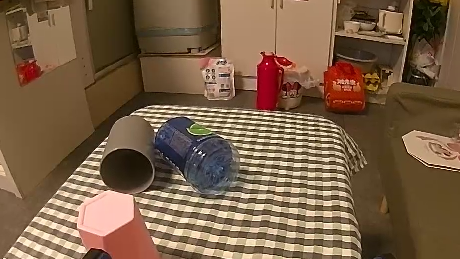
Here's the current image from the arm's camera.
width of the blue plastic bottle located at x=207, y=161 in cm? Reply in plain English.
6.1 cm or so.
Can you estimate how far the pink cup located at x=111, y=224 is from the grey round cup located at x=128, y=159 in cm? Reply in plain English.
It comes to 23.4 cm.
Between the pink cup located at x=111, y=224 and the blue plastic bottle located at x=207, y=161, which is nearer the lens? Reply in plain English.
It looks like the pink cup is nearer.
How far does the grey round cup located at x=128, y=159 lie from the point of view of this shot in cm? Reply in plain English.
The depth is 42.8 cm.
